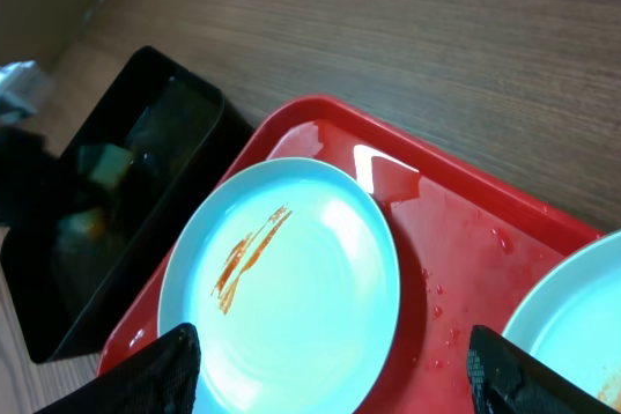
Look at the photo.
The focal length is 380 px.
Operator: Would you say the plate @ <281, 282> is less than 370 mm from the gripper's fingertips? Return a boolean.
Robot: True
Operator: Give the lateral move that would center the gripper on the red tray @ <481, 238>. (Unit: millimetres)
Robot: Right: 82 mm
Operator: How far should I advance the hand so its fingertips are level with the red tray @ <481, 238>? (Unit: millimetres)
Robot: Roughly 110 mm
